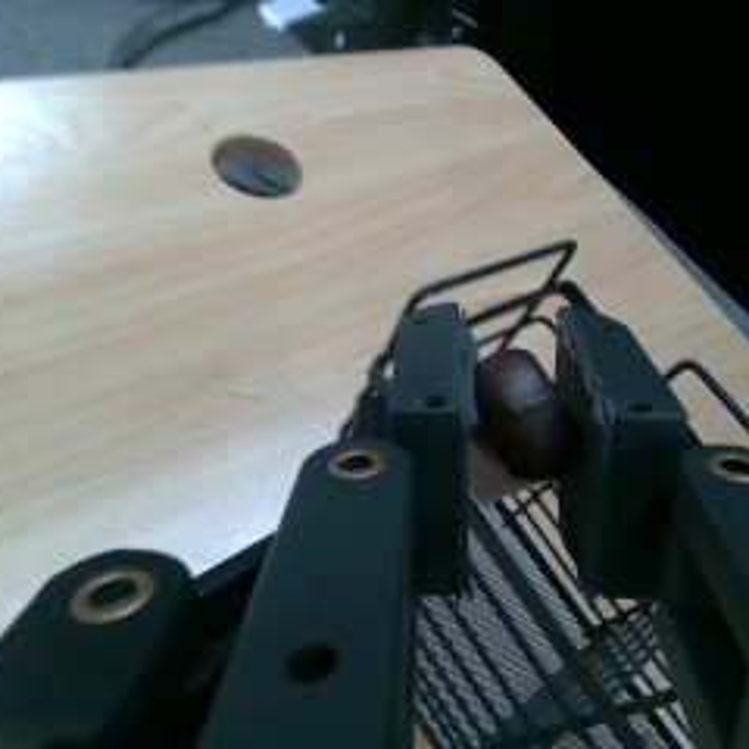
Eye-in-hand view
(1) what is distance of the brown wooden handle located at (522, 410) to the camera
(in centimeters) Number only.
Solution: 9.9
